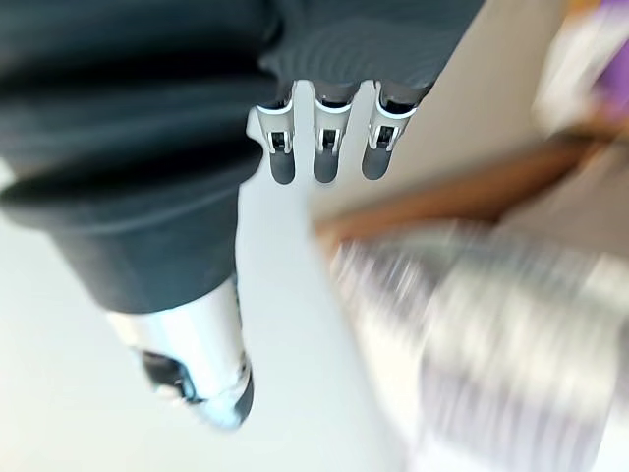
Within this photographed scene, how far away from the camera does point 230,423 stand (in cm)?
11.0

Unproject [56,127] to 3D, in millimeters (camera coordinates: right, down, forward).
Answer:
(-38, -18, 44)

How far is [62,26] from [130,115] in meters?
0.013

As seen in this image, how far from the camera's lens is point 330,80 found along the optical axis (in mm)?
71

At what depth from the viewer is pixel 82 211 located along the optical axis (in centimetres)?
5.1

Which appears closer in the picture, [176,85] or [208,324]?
[176,85]

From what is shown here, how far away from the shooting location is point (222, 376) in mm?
91

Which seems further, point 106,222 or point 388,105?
point 388,105

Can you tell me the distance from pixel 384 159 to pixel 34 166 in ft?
0.482

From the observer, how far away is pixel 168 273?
6.5 cm

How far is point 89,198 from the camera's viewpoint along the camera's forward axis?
0.164 ft

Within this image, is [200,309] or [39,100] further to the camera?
[200,309]

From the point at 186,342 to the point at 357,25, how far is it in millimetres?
81

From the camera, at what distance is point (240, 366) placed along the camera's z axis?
10.2cm

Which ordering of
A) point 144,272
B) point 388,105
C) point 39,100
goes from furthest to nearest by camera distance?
point 388,105 > point 144,272 > point 39,100

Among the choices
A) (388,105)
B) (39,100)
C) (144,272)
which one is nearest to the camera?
(39,100)

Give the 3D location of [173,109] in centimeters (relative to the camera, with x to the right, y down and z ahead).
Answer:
(-2.2, -2.2, 4.8)

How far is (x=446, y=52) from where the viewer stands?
0.225 feet

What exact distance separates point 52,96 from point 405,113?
12.0 cm

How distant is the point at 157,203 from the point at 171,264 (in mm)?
16

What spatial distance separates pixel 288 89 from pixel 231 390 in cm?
11.6

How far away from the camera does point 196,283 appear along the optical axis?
0.231ft

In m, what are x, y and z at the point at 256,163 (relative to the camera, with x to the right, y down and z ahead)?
(-0.011, -0.018, 0.064)
